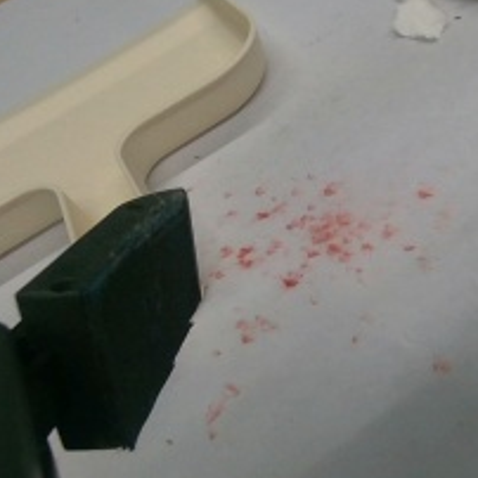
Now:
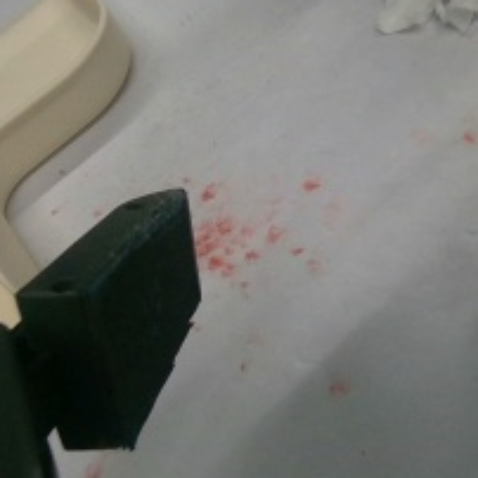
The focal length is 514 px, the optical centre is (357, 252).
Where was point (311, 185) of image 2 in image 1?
[424, 194]
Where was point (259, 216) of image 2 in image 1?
[375, 214]
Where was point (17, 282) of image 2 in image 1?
hidden
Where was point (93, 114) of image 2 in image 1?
[229, 111]
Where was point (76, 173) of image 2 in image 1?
[211, 160]
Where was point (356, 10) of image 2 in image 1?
[472, 50]
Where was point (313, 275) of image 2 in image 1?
[422, 270]
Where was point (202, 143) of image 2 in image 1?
[326, 147]
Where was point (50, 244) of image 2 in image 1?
hidden
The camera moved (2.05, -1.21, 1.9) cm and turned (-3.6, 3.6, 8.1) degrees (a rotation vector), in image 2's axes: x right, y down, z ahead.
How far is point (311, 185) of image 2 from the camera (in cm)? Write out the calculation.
Same point in image 1: (424, 194)
Lens distortion: small
Corrected for the turn = (424, 194) rotated by (3.6, -3.6, -8.1) degrees = (381, 155)
Disparity in x = 381 - 311 = 70 px
Pixels from centre = 381 - 357 = 24 px
Depth = (focal length * move right - pixels from centre * move ahead) / disparity = (514 * 2.05 - 24 * 1.9) / 70 = (1053.7 - 45.6) / 70 = 1008.1 / 70 = 14.4 cm
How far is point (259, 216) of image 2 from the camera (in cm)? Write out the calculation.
Same point in image 1: (375, 214)
Lens distortion: small
Corrected for the turn = (375, 214) rotated by (3.6, -3.6, -8.1) degrees = (335, 182)
Disparity in x = 335 - 259 = 76 px
Pixels from centre = 335 - 357 = -22 px
Depth = (focal length * move right - pixels from centre * move ahead) / disparity = (514 * 2.05 - (-22) * 1.9) / 76 = (1053.7 - (-41.8)) / 76 = 1095.5 / 76 = 14.4 cm
